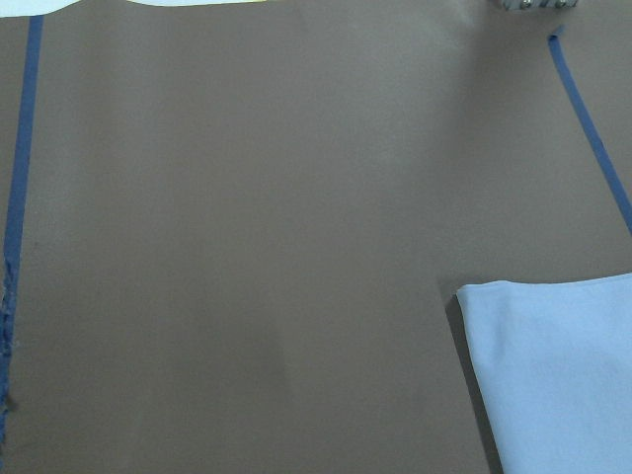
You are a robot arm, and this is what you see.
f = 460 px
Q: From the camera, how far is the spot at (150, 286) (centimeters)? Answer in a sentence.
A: The spot at (150, 286) appears at a camera distance of 27.2 cm.
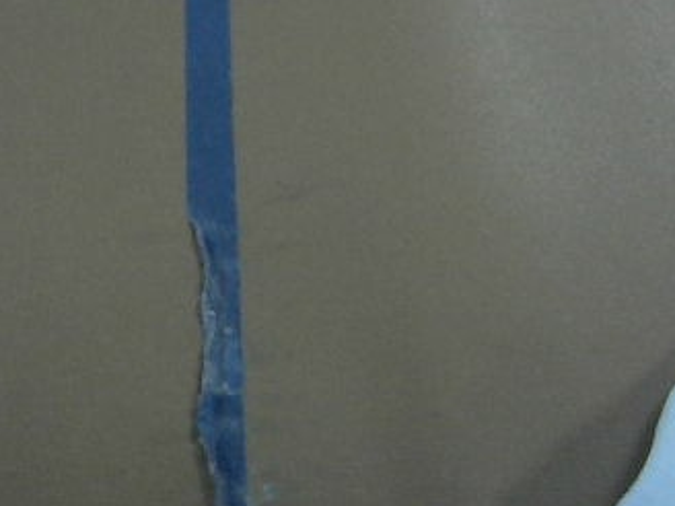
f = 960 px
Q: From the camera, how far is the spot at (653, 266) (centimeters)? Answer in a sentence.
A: The spot at (653, 266) appears at a camera distance of 19.0 cm.
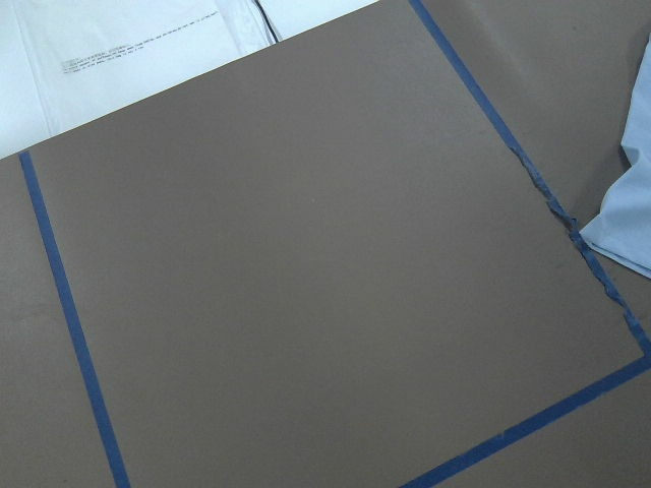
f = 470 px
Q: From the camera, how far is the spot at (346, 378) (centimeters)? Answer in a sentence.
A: The spot at (346, 378) appears at a camera distance of 36.7 cm.
